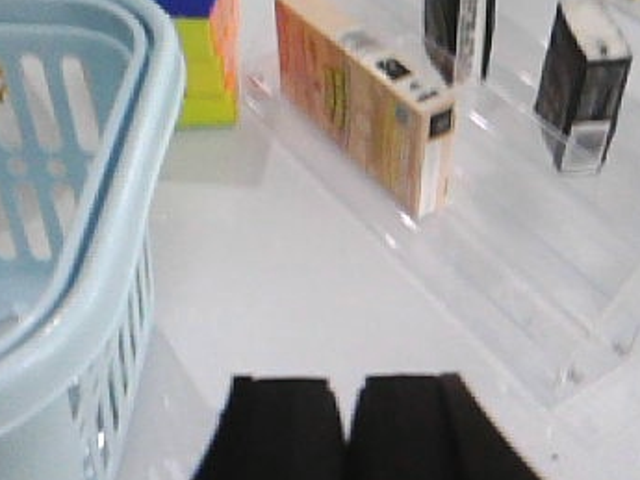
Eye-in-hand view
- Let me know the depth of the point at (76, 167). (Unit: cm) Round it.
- That's 44 cm.
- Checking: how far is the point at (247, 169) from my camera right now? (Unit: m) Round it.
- Roughly 0.58 m.
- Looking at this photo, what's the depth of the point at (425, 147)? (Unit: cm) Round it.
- It's 50 cm away.
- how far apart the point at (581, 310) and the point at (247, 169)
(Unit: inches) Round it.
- About 9 in apart.
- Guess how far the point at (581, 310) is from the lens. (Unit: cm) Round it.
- It's about 50 cm away.
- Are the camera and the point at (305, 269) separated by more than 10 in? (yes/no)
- yes
